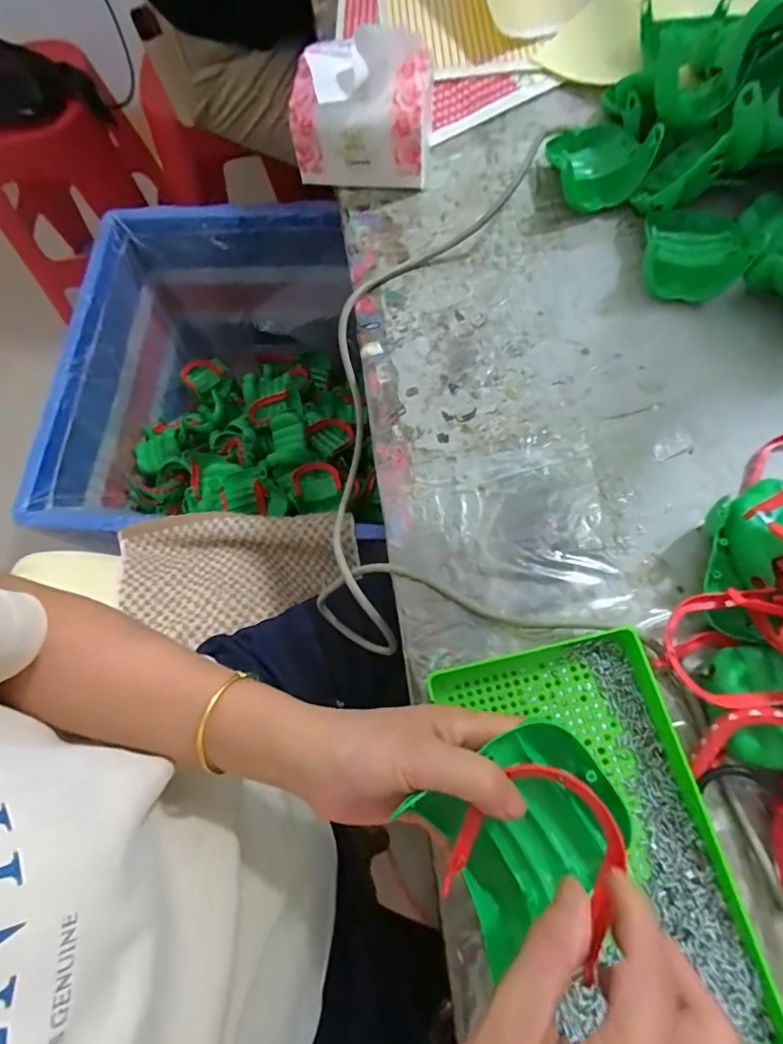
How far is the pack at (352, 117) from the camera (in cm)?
49.6
